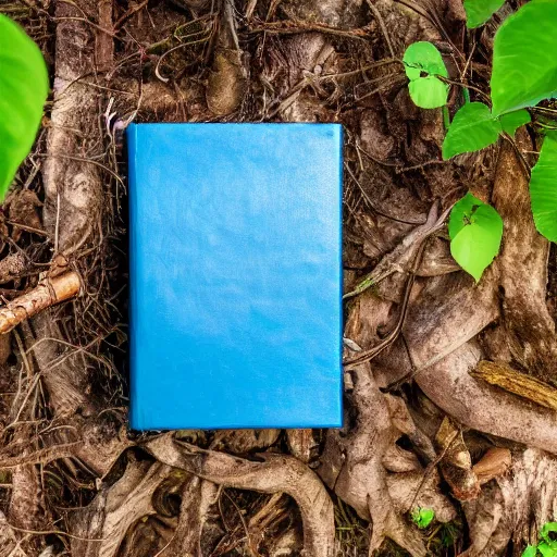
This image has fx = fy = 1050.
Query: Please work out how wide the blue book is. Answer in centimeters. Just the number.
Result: 14.8
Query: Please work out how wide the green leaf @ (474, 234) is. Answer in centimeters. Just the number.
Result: 3.9
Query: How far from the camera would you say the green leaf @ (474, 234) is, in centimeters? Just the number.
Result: 79.6
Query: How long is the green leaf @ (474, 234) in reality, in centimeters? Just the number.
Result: 6.6
